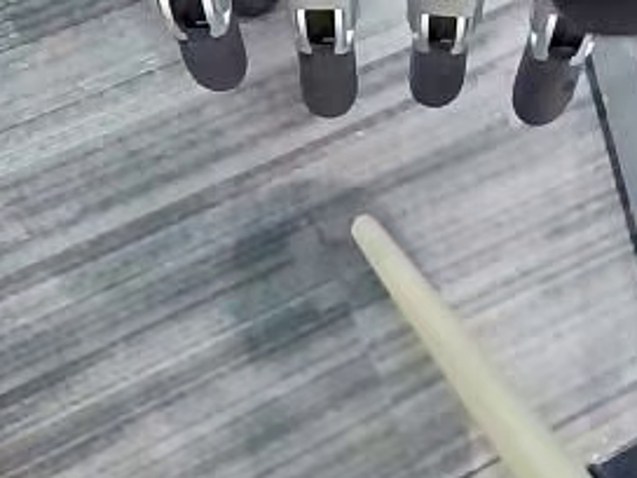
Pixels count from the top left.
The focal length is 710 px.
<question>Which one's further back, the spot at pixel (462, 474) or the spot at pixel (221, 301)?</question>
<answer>spot at pixel (462, 474)</answer>
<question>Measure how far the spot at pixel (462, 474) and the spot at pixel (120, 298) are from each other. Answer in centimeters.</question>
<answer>36.3</answer>
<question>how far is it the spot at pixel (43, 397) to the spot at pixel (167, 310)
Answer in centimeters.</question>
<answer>11.0</answer>
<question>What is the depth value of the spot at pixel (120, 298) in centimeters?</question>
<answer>58.3</answer>
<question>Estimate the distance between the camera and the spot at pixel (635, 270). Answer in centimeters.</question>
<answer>65.1</answer>
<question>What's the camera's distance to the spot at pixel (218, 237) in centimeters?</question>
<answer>57.5</answer>
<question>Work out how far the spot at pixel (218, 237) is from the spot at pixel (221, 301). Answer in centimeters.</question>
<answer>5.3</answer>
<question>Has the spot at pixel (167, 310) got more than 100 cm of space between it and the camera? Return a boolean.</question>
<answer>false</answer>
